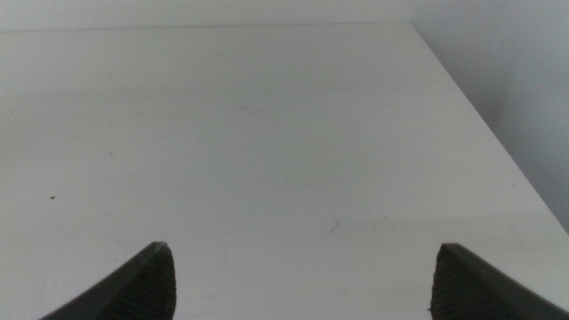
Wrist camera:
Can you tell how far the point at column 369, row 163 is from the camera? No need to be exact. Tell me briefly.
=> In camera coordinates, the point at column 369, row 163 has a depth of 36 cm.
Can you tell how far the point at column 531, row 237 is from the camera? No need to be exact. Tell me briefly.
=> In camera coordinates, the point at column 531, row 237 has a depth of 30 cm.
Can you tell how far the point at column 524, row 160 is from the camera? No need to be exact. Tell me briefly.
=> In camera coordinates, the point at column 524, row 160 has a depth of 57 cm.
